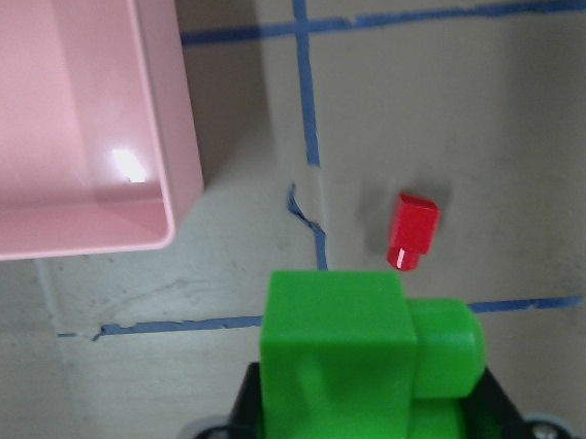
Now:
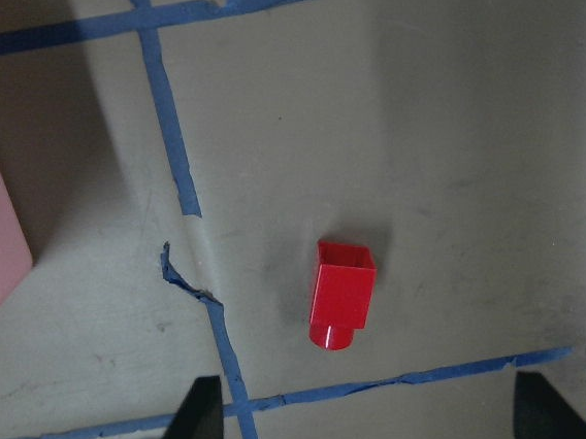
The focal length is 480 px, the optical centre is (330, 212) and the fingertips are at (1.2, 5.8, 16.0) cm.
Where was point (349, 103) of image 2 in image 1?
[429, 95]
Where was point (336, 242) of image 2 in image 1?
[411, 194]
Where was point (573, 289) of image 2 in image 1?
[583, 249]
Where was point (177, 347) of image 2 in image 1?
[289, 263]
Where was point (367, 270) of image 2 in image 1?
[433, 211]
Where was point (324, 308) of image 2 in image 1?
[399, 234]
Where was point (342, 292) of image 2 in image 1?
[413, 223]
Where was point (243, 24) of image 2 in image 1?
[365, 35]
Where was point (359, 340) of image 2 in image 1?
[421, 269]
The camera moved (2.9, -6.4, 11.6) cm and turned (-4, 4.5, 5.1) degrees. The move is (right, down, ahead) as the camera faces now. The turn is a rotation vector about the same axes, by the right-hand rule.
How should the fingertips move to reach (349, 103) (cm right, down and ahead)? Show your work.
Match in image 1: (429, 95)
Lens distortion: small
With the camera's turn undone = (429, 95) rotated by (4, -4.5, -5.1) degrees = (380, 54)
Shift in y = 54 - 103 = -49 px
Pixels from centre = 54 - 212 = -158 px
Depth = (focal length * move down - pixels from centre * move ahead) / shift = (480 * (-6.4) - (-158) * 11.6) / (-49) = (-3072 - (-1832.8)) / (-49) = -1239.2 / (-49) = 25.3 cm
Right of the camera = (x - centre x) * depth / focal length = (349 - 330) * 25.3 / 480 = 1.0 cm
Down from the camera = (y - centre y) * depth / focal length = (103 - 212) * 25.3 / 480 = -5.7 cm
From the fingertips = (right, down, depth) - fingertips = (1.0, -5.7, 25.3) - (1.2, 5.8, 16.0) = (-0.2, -11.5, 9.3) cm
Between the fingers? no
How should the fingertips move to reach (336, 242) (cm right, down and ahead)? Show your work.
Match in image 1: (411, 194)
Lens distortion: small
With the camera's turn undone = (411, 194) rotated by (4, -4.5, -5.1) degrees = (370, 155)
Shift in y = 155 - 242 = -87 px
Pixels from centre = 155 - 212 = -57 px
Depth = (focal length * move down - pixels from centre * move ahead) / shift = (480 * (-6.4) - (-57) * 11.6) / (-87) = (-3072 - (-661.2)) / (-87) = -2410.8 / (-87) = 27.7 cm
Right of the camera = (x - centre x) * depth / focal length = (336 - 330) * 27.7 / 480 = 0.3 cm
Down from the camera = (y - centre y) * depth / focal length = (242 - 212) * 27.7 / 480 = 1.7 cm
From the fingertips = (right, down, depth) - fingertips = (0.3, 1.7, 27.7) - (1.2, 5.8, 16.0) = (-0.9, -4.1, 11.7) cm
Between the fingers? no
